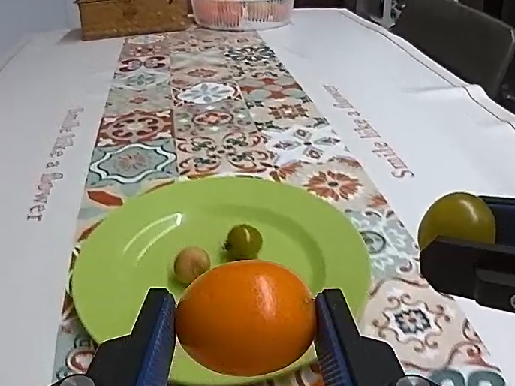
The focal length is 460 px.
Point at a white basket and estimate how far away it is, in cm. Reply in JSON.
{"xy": [244, 4], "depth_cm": 95.7}
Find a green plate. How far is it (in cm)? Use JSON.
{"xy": [310, 233], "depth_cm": 36.7}
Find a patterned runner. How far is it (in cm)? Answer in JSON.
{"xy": [227, 102], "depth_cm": 63.3}
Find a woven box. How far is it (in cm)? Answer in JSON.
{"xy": [134, 13], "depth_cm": 97.8}
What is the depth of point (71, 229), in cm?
39.9
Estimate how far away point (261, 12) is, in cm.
98.3
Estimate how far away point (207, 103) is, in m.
0.64
